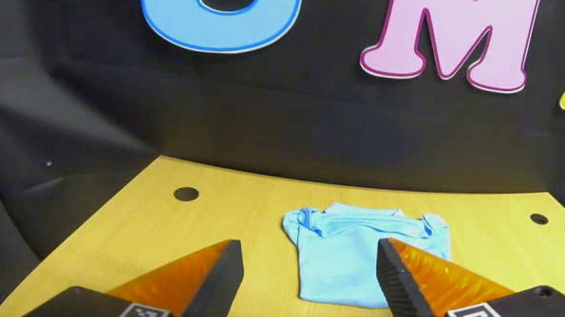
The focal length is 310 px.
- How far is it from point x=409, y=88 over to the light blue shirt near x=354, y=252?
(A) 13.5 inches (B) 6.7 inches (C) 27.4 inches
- A
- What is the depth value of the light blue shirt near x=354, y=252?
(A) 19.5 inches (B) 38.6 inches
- A
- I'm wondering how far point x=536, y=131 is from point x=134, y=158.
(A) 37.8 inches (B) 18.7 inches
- A
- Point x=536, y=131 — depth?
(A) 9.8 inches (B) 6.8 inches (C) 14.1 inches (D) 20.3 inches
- D
